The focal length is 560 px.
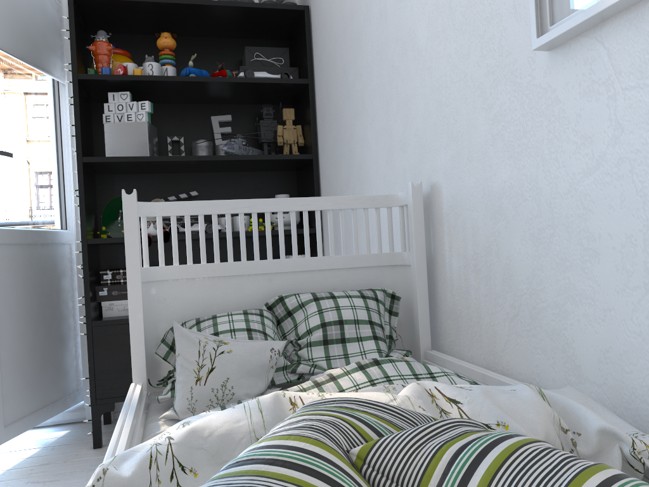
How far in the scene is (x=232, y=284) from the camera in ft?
4.30

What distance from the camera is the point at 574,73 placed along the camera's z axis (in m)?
0.83

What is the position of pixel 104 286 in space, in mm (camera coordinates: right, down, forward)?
(-850, 150, 2175)

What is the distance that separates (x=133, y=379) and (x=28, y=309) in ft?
4.15

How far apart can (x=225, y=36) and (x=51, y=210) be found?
3.51ft

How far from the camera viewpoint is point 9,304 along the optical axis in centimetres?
205

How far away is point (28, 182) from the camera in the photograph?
222 centimetres

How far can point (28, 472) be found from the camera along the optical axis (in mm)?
1861

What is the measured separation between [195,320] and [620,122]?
0.87 m

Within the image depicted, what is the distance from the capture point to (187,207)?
1282 millimetres

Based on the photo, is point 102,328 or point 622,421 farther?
point 102,328

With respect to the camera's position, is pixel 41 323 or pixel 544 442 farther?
pixel 41 323

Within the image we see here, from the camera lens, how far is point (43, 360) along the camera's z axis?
2.24m

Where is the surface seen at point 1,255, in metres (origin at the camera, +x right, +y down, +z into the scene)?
(-1.16, 0.03, 2.02)

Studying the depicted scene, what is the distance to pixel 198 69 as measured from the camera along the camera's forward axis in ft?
7.43

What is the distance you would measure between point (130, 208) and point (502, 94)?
0.75 meters

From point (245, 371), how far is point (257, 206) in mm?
433

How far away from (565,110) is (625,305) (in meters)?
0.30

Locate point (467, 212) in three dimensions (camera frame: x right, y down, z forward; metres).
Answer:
(0.29, -0.07, 1.16)

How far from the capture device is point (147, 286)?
1249mm

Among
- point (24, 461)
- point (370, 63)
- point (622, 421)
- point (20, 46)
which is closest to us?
point (622, 421)

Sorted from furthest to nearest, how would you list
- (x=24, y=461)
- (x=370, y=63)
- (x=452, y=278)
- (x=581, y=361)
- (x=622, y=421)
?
1. (x=24, y=461)
2. (x=370, y=63)
3. (x=452, y=278)
4. (x=581, y=361)
5. (x=622, y=421)

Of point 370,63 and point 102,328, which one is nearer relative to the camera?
point 370,63
